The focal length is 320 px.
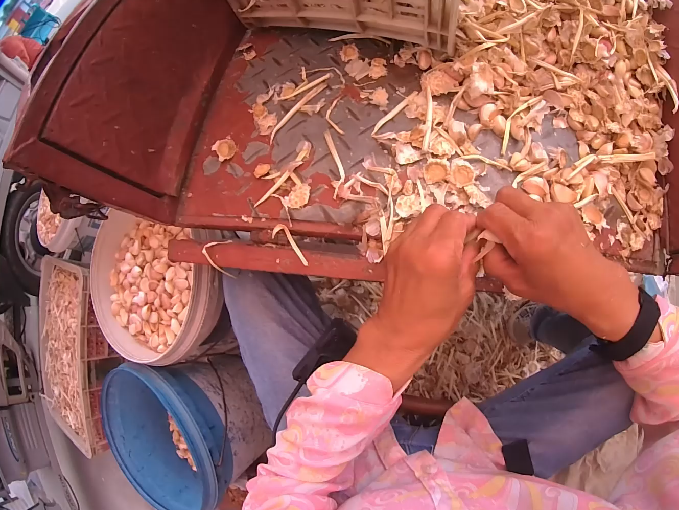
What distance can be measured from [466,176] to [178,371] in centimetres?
55.2

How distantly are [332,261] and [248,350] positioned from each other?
0.179m

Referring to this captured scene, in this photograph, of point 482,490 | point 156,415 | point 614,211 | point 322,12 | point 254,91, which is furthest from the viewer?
point 156,415

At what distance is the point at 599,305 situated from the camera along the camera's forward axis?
0.164 meters

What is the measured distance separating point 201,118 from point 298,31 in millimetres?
183

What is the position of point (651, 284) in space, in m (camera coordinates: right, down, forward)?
(0.745, 0.065, 0.476)

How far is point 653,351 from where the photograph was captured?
13.7 cm

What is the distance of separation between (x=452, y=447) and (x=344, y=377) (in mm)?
184

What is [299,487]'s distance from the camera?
0.209m

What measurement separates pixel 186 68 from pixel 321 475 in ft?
1.471

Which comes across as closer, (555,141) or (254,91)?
(555,141)

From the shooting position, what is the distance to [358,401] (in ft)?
0.703

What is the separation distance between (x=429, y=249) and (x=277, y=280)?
256 mm

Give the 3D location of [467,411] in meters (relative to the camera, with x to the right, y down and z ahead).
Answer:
(0.159, 0.205, 0.346)

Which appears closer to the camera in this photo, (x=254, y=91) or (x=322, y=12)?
(x=322, y=12)

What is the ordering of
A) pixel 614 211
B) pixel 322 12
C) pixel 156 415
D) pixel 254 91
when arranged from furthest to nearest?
pixel 156 415
pixel 254 91
pixel 322 12
pixel 614 211

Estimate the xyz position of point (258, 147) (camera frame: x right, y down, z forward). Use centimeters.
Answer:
(-9.8, -12.4, 34.3)

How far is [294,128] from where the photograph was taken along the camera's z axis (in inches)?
13.41

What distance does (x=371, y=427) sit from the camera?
22.2 centimetres

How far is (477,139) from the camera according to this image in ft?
1.009

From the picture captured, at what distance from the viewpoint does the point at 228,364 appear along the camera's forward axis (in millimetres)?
642

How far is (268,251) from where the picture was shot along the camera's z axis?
12.59 inches

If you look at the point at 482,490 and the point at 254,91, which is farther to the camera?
the point at 254,91
